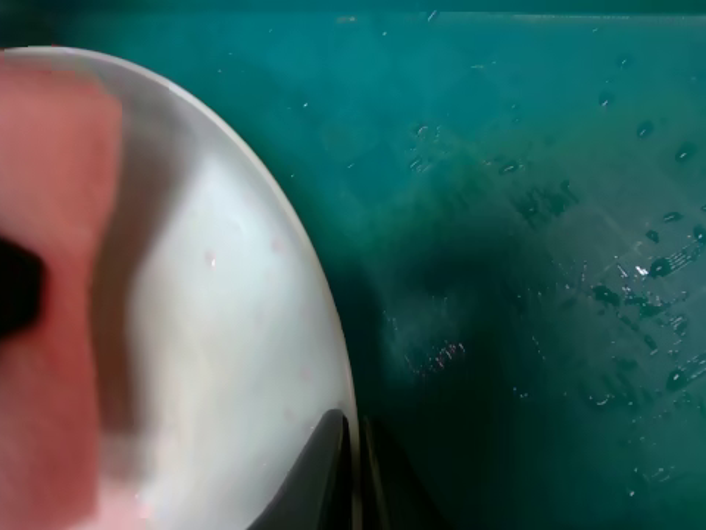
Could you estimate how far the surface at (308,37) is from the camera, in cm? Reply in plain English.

The camera's distance to the surface at (308,37) comes out to 11.7 centimeters.

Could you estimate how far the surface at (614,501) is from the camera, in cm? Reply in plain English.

The camera's distance to the surface at (614,501) comes out to 9.0 centimeters.

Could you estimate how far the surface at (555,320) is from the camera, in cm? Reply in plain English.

The camera's distance to the surface at (555,320) comes out to 9.6 centimeters.

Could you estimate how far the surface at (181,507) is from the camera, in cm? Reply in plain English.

The camera's distance to the surface at (181,507) comes out to 11.5 centimeters.

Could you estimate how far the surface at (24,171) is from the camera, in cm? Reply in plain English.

The camera's distance to the surface at (24,171) comes out to 8.9 centimeters.

